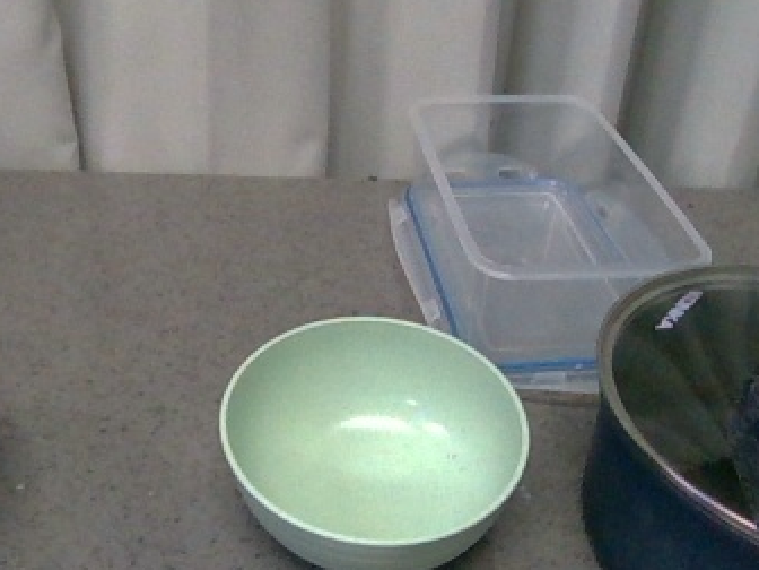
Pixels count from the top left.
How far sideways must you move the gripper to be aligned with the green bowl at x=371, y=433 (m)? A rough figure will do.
right by 0.04 metres
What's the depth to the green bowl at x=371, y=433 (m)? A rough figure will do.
0.45 metres
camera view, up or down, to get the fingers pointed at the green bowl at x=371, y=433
down
